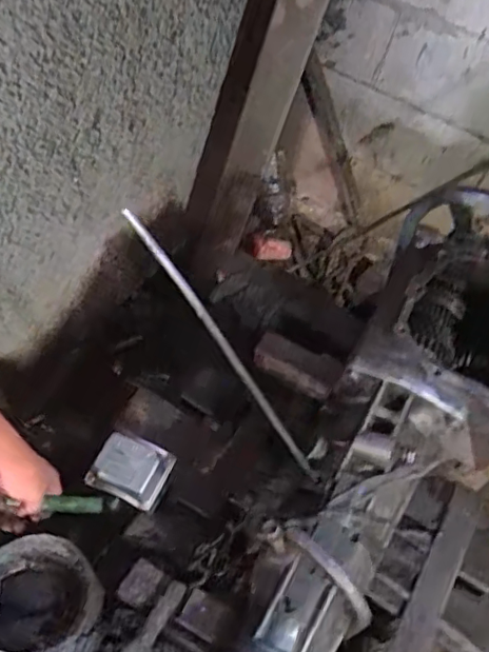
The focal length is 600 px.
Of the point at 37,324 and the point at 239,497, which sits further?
the point at 37,324

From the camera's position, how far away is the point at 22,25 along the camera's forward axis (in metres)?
0.902

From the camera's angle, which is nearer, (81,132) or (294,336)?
(294,336)

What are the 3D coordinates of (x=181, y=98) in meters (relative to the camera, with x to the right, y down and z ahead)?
(-0.142, -0.511, 1.356)

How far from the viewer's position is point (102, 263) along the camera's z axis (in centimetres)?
144.2

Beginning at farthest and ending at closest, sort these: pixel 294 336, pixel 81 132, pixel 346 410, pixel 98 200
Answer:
pixel 98 200, pixel 81 132, pixel 294 336, pixel 346 410

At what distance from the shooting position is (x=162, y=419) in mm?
1215

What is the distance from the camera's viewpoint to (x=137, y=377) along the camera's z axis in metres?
1.518

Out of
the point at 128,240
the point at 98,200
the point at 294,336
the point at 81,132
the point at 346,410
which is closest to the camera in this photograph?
the point at 346,410

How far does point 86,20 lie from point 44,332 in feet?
2.206

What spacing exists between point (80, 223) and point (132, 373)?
0.422 metres

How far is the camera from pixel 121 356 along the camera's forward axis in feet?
5.000

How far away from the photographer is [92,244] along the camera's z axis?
1.361m

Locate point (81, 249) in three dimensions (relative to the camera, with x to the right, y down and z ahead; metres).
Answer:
(-0.364, -0.171, 1.330)

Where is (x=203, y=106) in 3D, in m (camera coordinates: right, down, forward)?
(-0.099, -0.529, 1.461)

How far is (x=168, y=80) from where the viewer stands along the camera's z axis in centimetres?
127.4

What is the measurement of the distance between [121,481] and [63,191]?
2.324 ft

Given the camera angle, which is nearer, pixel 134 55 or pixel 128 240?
pixel 134 55

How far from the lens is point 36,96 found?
0.989m

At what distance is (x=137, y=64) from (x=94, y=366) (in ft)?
2.342

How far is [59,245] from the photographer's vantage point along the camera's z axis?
125.7 centimetres

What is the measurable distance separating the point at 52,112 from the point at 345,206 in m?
1.003

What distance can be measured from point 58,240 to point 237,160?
0.533 m
